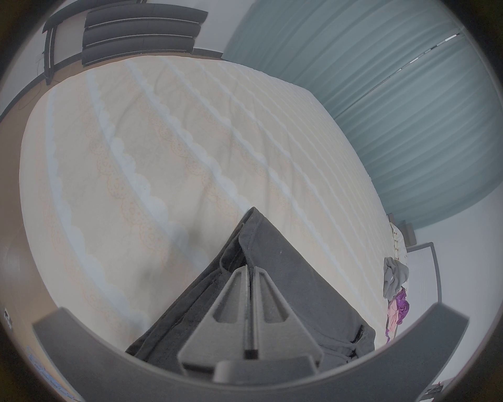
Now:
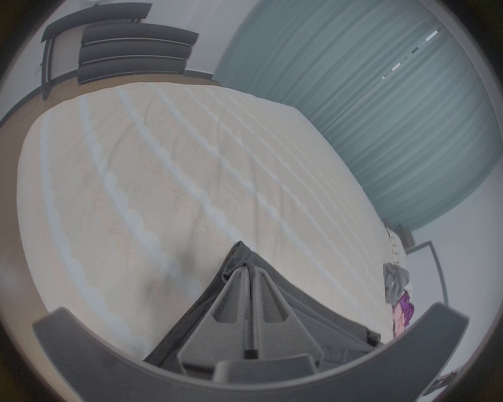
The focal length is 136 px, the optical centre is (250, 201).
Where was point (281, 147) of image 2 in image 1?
[294, 126]
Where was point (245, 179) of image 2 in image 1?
[257, 153]
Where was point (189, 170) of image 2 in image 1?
[200, 138]
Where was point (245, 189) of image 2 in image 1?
[256, 162]
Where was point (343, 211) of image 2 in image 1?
[351, 197]
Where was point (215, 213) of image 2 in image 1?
[226, 183]
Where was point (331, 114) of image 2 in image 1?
[344, 101]
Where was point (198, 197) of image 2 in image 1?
[208, 165]
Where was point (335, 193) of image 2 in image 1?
[345, 179]
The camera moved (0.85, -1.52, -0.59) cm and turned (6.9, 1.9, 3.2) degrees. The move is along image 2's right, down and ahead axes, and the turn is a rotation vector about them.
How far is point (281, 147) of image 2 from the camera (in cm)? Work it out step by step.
In image 1: (294, 126)
Lens distortion: too large to triangulate
Depth: about 36.2 cm
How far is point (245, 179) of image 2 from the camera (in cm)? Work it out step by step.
In image 1: (257, 153)
Lens distortion: small
Corrected for the turn = (257, 153) rotated by (-6.9, -1.9, -3.2) degrees = (250, 171)
Parallax in y = 171 - 179 = -8 px, too small to triangulate
Depth: about 21.9 cm
